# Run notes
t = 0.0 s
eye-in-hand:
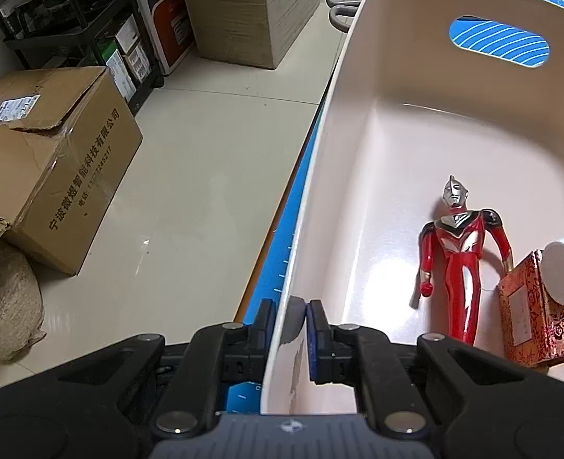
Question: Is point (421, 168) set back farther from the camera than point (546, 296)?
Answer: yes

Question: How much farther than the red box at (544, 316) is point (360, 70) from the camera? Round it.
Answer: 6cm

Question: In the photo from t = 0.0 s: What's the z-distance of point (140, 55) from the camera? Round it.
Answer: 88cm

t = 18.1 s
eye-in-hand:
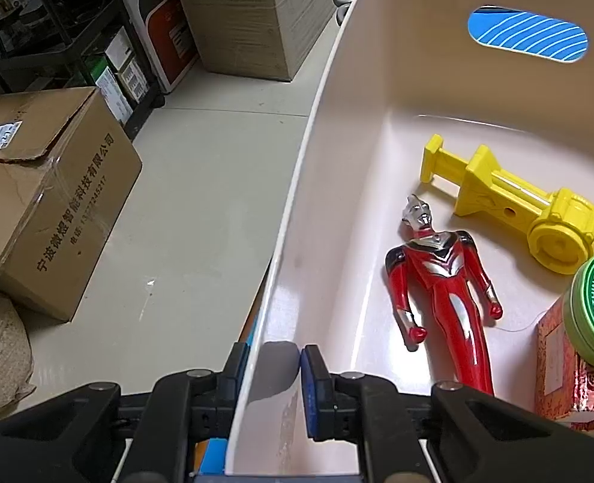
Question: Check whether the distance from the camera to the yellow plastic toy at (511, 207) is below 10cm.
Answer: no

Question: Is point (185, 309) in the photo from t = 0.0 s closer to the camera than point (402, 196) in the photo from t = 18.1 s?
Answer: no

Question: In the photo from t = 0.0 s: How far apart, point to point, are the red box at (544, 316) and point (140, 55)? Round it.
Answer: 100cm

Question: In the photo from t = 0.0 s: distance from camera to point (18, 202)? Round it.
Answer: 56cm

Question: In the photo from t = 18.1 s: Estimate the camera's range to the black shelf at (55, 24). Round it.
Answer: 67cm

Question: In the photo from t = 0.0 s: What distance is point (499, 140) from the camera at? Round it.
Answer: 27cm

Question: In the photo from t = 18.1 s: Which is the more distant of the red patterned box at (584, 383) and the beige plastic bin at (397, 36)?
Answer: the beige plastic bin

